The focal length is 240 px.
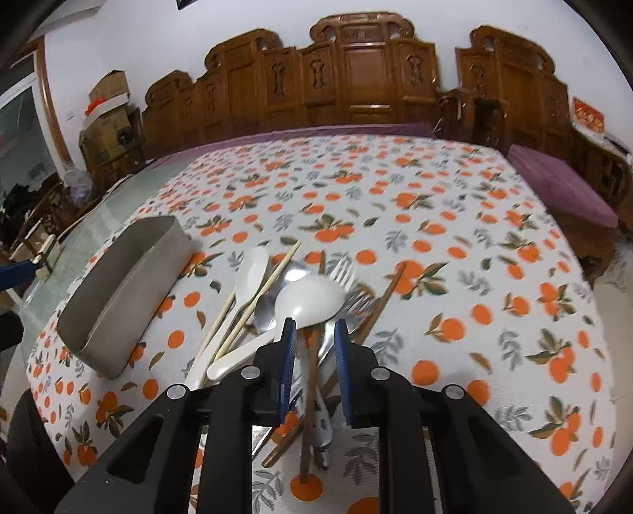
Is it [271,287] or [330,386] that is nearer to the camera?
[330,386]

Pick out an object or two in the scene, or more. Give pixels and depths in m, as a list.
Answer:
- white plastic spoon [309,303]: 0.183 m

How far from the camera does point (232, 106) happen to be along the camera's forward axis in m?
1.16

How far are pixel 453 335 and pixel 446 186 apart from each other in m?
0.25

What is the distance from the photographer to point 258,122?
1.17 meters

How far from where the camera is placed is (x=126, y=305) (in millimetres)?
187

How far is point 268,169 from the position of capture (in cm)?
44.6

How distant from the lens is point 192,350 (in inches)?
7.48

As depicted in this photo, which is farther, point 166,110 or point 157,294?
point 166,110

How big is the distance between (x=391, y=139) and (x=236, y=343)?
0.53 metres

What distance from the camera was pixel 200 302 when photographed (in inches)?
9.03

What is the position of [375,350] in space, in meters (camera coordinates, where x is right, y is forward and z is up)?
(0.045, 0.170, -0.062)

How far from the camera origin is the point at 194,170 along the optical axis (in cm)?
57.1

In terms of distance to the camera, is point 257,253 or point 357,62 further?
point 357,62

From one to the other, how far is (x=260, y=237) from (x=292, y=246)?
0.05 meters

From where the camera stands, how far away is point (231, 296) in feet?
0.74

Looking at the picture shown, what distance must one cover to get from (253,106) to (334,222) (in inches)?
49.18

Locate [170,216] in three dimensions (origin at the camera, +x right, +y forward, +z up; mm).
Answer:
(-184, 267, 64)
